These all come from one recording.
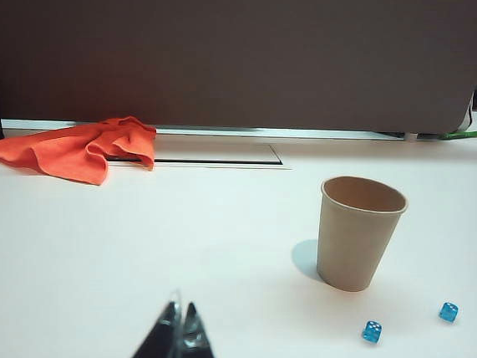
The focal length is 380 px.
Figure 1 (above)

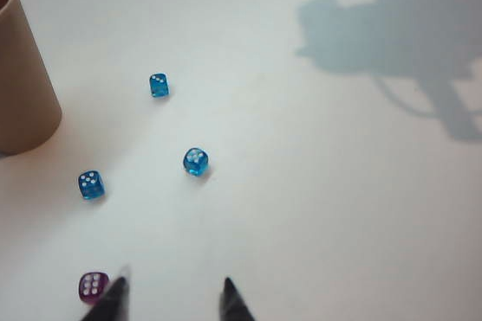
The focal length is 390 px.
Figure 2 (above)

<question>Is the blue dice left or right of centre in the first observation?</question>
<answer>Right.</answer>
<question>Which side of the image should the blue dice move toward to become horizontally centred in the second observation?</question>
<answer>Right.</answer>
